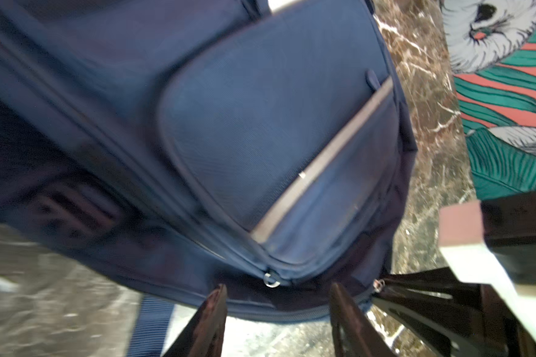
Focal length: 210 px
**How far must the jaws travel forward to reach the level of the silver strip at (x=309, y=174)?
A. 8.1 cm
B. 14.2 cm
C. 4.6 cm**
A

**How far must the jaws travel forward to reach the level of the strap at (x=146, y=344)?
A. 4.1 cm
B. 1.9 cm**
B

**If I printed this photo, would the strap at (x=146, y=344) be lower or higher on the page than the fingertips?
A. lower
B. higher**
A

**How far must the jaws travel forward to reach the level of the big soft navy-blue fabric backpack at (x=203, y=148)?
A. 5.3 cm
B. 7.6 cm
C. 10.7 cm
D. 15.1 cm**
A

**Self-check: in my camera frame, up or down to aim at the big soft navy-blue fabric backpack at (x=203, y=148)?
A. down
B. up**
B

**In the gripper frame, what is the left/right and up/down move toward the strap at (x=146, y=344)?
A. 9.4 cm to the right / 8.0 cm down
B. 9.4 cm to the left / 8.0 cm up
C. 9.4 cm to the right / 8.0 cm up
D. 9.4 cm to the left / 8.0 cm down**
D

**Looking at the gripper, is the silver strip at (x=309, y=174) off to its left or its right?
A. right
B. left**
A

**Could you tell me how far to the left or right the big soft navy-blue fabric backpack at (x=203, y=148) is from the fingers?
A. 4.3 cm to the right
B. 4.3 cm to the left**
B

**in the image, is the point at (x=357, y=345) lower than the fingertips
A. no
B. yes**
B

